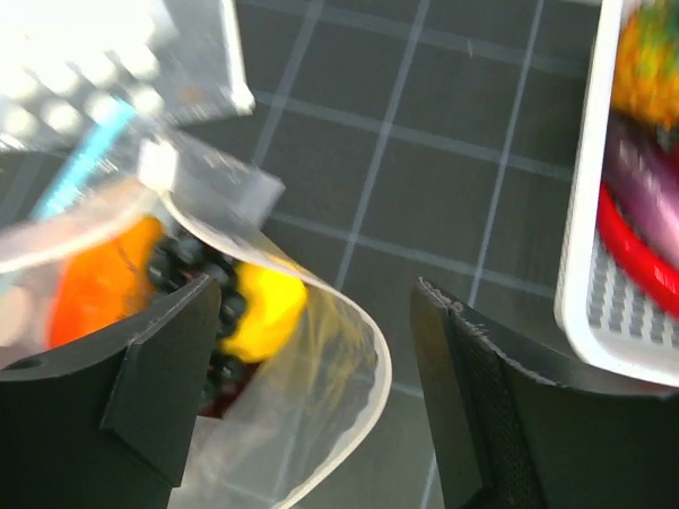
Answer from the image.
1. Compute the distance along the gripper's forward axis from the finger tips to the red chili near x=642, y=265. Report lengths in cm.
11.8 cm
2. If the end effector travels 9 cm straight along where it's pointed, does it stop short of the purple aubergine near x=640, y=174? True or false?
True
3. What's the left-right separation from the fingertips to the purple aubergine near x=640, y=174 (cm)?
25.0 cm right
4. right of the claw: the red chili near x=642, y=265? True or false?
True
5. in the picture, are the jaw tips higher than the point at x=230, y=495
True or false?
True
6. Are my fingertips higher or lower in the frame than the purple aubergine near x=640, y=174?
Lower
